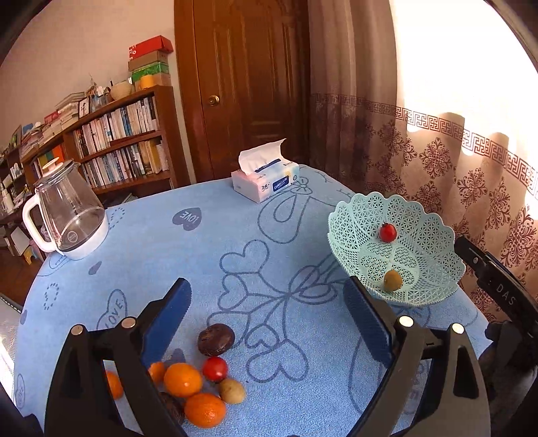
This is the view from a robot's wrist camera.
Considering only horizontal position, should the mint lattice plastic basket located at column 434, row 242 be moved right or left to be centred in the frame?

left

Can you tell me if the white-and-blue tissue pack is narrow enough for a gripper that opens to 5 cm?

no

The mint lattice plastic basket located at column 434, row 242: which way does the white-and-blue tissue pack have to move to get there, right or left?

right

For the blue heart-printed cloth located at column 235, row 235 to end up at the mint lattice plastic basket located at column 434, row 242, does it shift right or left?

right

